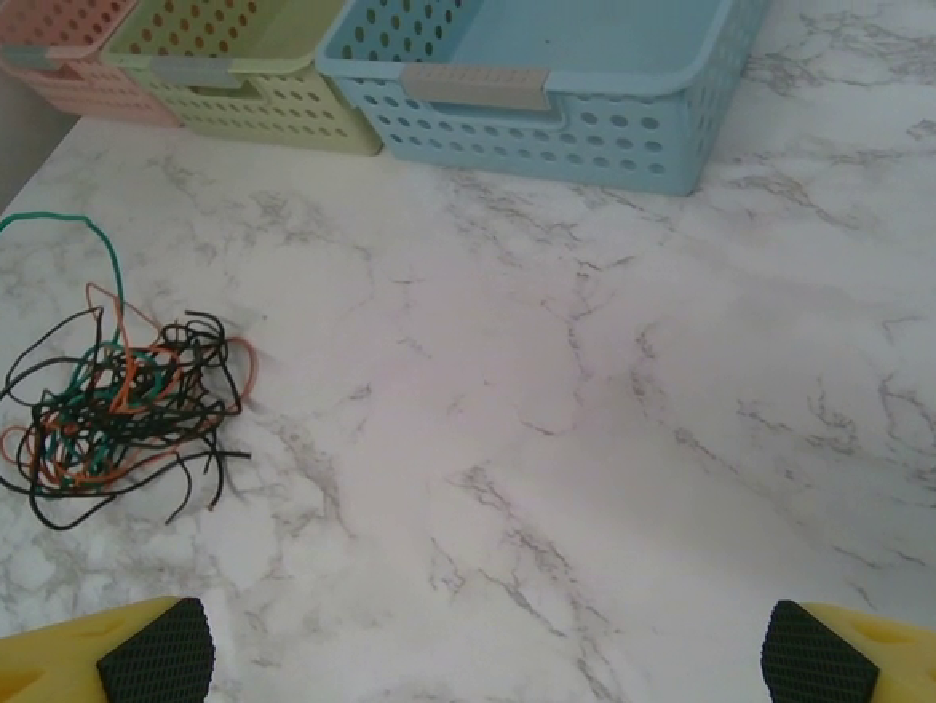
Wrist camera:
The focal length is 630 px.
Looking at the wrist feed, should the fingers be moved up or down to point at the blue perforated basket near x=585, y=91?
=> To aim directly at the blue perforated basket near x=585, y=91, the end effector must shift, in its own camera frame, up.
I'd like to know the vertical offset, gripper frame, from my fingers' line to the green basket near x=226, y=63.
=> The gripper's vertical error to the green basket near x=226, y=63, expressed in its own frame, is 0.084 metres up.
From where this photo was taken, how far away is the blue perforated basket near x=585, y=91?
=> Along the camera's viewing axis, the blue perforated basket near x=585, y=91 is 0.268 metres out.
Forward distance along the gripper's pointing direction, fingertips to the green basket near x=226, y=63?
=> Along the tool axis, the green basket near x=226, y=63 sits beyond the tool tip by 0.352 metres.
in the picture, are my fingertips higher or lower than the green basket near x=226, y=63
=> In the picture, the fingertips appear lower than the green basket near x=226, y=63.
